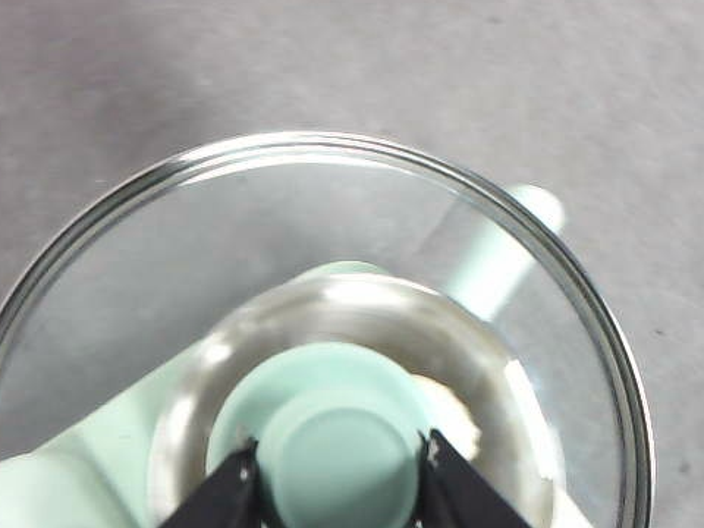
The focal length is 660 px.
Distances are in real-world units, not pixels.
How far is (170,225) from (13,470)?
0.177 meters

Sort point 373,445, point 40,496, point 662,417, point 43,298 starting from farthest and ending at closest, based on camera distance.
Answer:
point 662,417 > point 40,496 > point 43,298 > point 373,445

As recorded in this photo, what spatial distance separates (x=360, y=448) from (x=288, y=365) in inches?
0.90

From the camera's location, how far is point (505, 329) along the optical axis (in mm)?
415

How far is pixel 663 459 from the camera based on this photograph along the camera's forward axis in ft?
1.370

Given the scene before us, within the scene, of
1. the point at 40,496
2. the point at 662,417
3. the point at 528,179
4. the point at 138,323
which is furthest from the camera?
the point at 528,179

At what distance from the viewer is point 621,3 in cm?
52.9

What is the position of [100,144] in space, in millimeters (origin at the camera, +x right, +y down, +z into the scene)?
(-158, -75, 421)

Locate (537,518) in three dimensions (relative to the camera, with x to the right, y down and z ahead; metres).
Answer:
(0.045, 0.062, 0.160)

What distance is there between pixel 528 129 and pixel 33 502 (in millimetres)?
382

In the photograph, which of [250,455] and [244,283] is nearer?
[250,455]

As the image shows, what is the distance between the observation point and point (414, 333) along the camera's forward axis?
0.167 metres

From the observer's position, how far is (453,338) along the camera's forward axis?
164mm

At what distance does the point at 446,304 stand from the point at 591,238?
12.75 inches

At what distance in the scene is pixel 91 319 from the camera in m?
0.386

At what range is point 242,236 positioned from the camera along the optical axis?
416mm

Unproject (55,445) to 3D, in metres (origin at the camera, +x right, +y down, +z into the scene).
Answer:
(-0.140, 0.085, 0.309)

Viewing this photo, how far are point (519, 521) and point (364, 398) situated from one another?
0.032 meters

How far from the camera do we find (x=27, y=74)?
42.8cm

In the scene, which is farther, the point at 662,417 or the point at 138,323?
the point at 662,417

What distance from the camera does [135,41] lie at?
1.469 feet

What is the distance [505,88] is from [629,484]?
0.375m

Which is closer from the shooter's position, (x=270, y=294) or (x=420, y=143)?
(x=270, y=294)
